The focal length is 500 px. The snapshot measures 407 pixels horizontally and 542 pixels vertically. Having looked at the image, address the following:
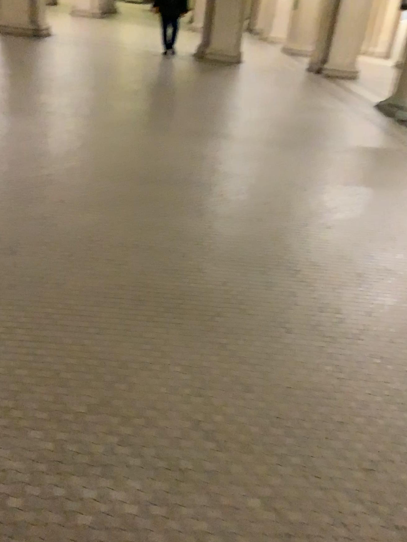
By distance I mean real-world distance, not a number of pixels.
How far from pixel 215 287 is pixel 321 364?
659 mm

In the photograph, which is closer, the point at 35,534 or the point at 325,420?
the point at 35,534

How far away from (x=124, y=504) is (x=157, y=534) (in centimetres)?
13

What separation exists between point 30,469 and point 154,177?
101 inches

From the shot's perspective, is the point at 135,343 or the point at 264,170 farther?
the point at 264,170

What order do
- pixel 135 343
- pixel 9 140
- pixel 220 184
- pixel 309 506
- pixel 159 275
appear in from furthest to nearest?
pixel 9 140, pixel 220 184, pixel 159 275, pixel 135 343, pixel 309 506

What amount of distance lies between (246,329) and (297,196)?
182cm

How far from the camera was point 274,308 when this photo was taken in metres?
2.36

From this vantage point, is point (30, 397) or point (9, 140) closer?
point (30, 397)

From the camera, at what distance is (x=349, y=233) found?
10.6ft

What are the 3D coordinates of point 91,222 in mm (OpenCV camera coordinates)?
(-657, -289, 2912)

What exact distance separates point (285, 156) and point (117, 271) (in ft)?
8.64

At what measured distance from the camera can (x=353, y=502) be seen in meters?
1.49

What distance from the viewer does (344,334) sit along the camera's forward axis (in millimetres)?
2250

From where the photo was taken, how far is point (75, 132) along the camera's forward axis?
439 cm

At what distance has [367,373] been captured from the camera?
2.03 meters

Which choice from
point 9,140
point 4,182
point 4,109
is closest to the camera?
point 4,182

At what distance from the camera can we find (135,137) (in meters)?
4.47

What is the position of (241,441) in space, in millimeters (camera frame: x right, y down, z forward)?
(124, 558, 1636)

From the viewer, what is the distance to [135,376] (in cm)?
184

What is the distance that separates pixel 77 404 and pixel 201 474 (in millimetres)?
482

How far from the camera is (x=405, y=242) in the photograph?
3.24 metres

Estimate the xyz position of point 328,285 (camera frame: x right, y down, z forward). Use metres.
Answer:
(0.66, 0.07, 2.62)
